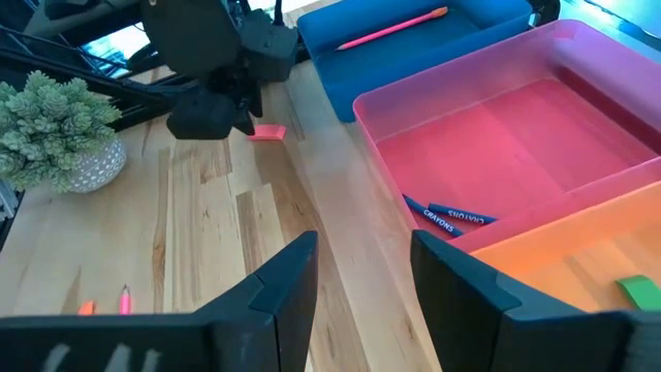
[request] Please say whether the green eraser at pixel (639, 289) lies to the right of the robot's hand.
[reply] Yes
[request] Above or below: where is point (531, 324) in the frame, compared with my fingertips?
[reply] Below
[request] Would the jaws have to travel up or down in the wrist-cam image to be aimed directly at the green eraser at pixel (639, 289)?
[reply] down
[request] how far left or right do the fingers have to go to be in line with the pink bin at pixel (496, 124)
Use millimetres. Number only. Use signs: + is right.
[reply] +168
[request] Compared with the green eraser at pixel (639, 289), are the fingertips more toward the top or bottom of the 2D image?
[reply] Top
